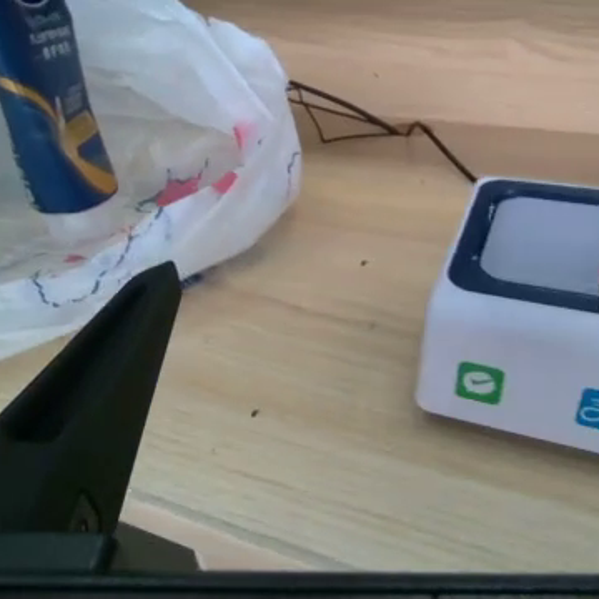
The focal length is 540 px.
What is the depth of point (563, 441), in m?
0.221
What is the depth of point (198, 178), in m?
0.450
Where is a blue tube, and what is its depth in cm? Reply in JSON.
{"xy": [22, 25], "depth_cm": 31.5}
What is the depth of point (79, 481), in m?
0.076
